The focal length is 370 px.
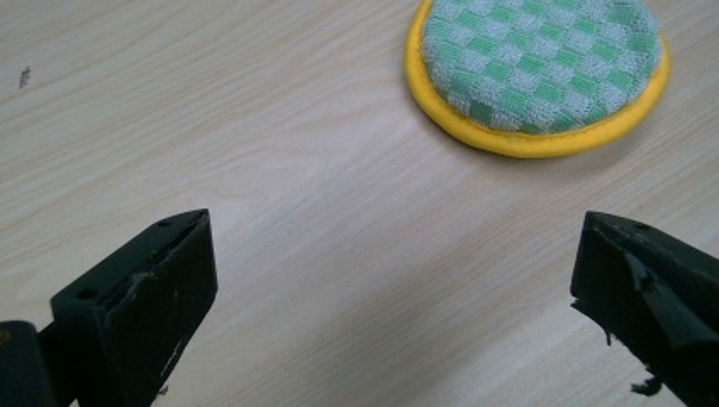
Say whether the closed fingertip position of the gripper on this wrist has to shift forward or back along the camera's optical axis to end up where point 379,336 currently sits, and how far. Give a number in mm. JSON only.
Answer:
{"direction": "forward", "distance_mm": 46}

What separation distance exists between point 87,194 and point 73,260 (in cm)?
3.5

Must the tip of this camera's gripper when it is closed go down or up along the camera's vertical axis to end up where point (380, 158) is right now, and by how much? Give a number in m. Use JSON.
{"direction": "up", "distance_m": 0.030}

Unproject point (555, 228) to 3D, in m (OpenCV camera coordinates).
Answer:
(0.090, 0.011, 0.170)

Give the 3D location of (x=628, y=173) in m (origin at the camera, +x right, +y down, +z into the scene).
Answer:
(0.129, -0.014, 0.176)

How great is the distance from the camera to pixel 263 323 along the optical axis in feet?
0.540

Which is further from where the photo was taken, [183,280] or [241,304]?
[241,304]

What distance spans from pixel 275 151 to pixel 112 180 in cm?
8.8

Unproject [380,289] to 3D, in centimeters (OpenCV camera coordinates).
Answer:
(0.9, 3.8, 16.6)

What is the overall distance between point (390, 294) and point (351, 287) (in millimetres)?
18

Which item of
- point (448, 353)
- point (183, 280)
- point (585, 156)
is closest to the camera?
point (183, 280)

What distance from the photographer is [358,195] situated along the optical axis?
181 mm

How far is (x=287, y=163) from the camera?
19.0cm

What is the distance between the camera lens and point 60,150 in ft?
0.664

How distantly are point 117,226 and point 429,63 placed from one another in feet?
0.577

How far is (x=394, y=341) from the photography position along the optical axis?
158 millimetres

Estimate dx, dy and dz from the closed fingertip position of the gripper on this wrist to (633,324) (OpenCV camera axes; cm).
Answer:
(4.4, 1.6, -4.2)

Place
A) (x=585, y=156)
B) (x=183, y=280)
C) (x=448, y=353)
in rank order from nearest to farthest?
(x=183, y=280), (x=448, y=353), (x=585, y=156)

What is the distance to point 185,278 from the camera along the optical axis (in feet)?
0.249

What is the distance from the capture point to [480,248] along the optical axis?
0.169 m

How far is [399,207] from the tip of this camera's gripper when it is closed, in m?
0.065

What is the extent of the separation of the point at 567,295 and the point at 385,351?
8.3 cm

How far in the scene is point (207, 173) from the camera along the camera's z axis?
7.53 inches

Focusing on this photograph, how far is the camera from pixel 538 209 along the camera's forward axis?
173 mm

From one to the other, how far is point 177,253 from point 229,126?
141 mm

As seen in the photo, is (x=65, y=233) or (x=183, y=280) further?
(x=65, y=233)

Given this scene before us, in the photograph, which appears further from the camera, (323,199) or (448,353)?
(323,199)
